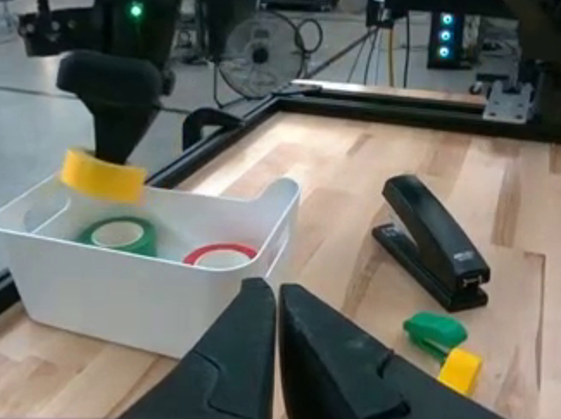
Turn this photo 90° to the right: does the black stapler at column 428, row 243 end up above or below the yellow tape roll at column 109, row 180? Below
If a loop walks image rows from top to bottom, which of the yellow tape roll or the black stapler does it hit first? The yellow tape roll
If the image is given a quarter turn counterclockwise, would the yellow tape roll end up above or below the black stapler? Below
